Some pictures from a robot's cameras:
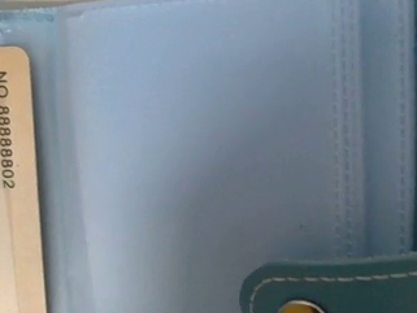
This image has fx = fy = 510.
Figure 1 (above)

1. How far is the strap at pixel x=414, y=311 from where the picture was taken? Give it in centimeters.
7.5 centimetres
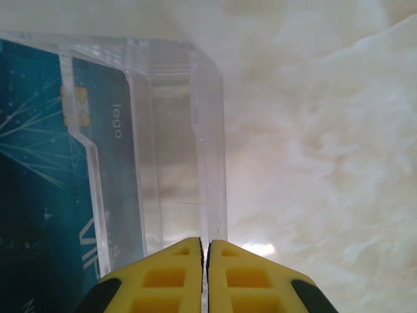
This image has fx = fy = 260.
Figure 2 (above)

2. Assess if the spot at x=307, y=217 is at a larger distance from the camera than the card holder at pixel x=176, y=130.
yep
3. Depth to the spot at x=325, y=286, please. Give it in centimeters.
16.9 centimetres
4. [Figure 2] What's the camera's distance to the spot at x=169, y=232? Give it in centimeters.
13.7 centimetres
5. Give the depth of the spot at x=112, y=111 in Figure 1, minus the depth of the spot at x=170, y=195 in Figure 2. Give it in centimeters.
-2.9 centimetres
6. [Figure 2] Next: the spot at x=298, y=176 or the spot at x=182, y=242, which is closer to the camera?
the spot at x=182, y=242
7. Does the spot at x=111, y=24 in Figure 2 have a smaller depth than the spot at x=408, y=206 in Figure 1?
nope
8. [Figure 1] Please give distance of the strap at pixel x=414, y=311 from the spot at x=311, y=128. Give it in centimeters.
3.5 centimetres
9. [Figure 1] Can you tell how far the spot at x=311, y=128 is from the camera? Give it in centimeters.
9.0 centimetres
